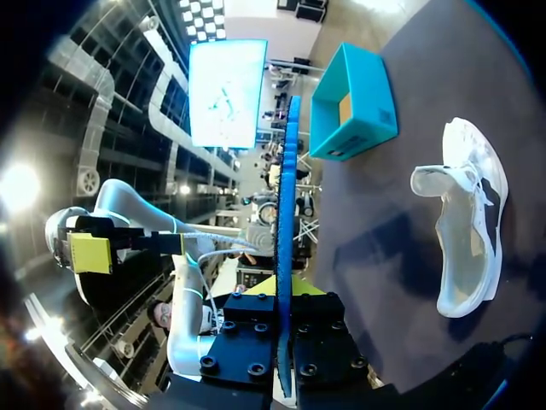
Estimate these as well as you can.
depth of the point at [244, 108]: 1.4 metres
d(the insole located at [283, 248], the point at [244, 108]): 1.6 metres
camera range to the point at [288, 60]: 4.4 metres
